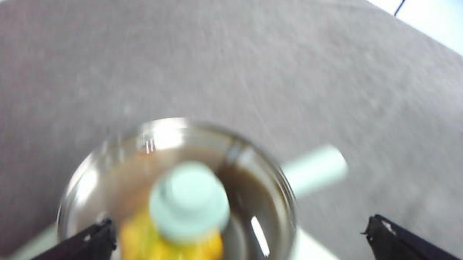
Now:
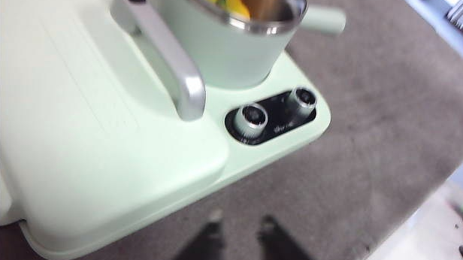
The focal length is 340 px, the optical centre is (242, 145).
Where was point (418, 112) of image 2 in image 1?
[445, 177]
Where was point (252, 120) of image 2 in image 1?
out of view
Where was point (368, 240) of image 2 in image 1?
out of view
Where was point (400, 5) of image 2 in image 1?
[377, 15]
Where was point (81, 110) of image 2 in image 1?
out of view
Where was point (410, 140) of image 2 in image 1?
[451, 232]
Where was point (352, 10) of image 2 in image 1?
[327, 52]
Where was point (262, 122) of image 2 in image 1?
out of view
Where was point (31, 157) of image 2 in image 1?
out of view
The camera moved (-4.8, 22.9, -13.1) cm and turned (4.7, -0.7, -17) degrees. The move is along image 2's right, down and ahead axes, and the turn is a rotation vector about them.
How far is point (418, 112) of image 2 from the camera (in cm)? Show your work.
In image 1: (445, 177)
Lens distortion: small
Without the rotation = (445, 177) rotated by (-4.7, 0.7, 17) degrees = (432, 266)
Shift in y = 266 − 112 = 154 px
Pixels from centre = 266 − 145 = 121 px
Depth = (focal length × move down − pixels from centre × move ahead) / shift = (340 × 22.9 − 121 × (-13.1)) / 154 = (7786 − (-1585.1)) / 154 = 9371.1 / 154 = 60.9 cm
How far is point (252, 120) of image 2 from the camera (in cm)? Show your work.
In image 1: out of view, so can't triangulate
Estimated depth ≈ 35.4 cm
